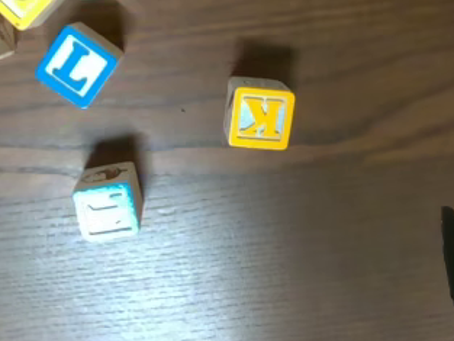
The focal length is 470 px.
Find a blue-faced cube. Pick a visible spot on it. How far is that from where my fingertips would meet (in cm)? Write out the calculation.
Where the fingertips would meet: at (191, 280), depth ≈ 9.5 cm
Blue-faced cube: at (76, 68), depth ≈ 22.6 cm
Ahead = object depth − fingertip depth = 22.6 − 9.5 = 13.1 cm
Right of the fingertips ≈ -5.5 cm
Down from the fingertips ≈ -5.4 cm
Straight-line distance = √(ahead² + right² + down²) = √(13.1² + (-5.5)² + (-5.4)²) = 15.2 cm
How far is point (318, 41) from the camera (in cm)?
25.7
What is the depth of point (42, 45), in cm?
25.3
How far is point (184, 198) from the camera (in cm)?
27.6
